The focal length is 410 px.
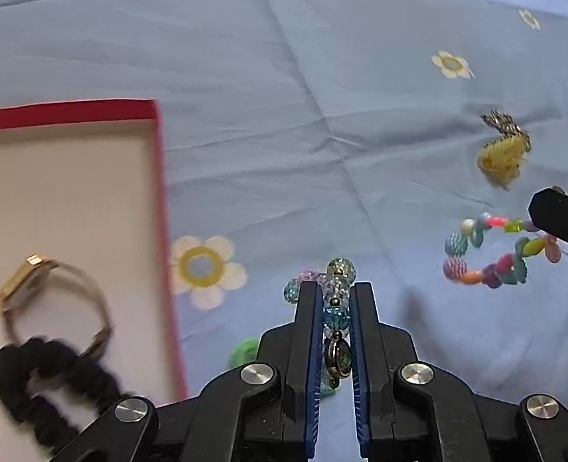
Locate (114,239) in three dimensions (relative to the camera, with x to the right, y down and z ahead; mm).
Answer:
(-98, 7, 223)

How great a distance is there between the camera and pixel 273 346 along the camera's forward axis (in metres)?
0.096

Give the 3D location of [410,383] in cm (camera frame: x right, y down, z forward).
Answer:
(2.4, 3.1, 7.6)

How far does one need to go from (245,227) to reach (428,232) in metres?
0.125

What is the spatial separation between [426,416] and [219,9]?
37.2cm

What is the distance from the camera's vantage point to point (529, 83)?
409mm

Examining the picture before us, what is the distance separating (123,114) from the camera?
0.816ft

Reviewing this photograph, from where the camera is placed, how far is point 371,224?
0.264m

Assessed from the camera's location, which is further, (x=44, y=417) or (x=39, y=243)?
(x=39, y=243)

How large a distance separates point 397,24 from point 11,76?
1.266 feet

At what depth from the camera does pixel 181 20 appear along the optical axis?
0.322 metres

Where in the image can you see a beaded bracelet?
(336,317)

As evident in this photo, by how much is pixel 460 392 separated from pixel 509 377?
195 millimetres

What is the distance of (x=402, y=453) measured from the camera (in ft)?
0.227

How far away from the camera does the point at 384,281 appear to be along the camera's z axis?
24.5cm

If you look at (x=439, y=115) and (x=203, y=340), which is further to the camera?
(x=439, y=115)

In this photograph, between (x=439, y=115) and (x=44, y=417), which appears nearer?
(x=44, y=417)

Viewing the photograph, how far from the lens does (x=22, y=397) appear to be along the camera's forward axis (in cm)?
15.0
